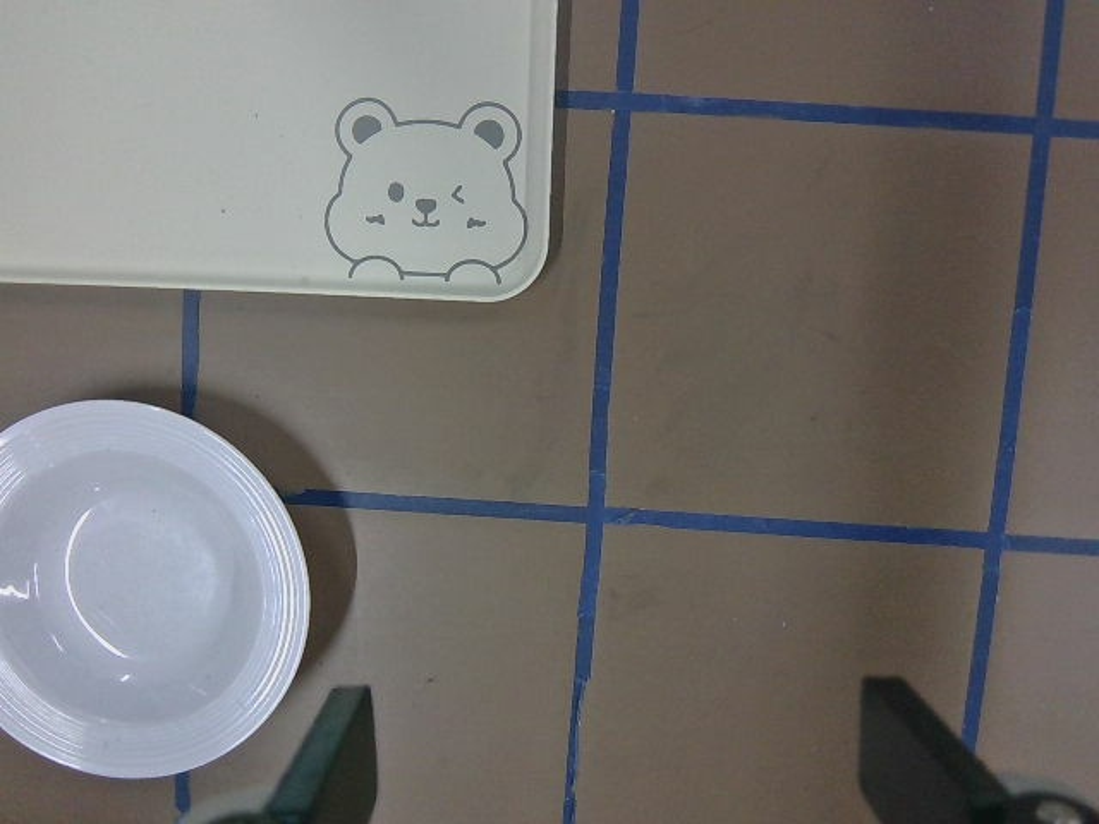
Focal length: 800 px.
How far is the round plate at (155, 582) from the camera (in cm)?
47.2
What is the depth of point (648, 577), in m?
0.48
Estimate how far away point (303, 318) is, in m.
0.47
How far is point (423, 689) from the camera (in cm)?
48.9
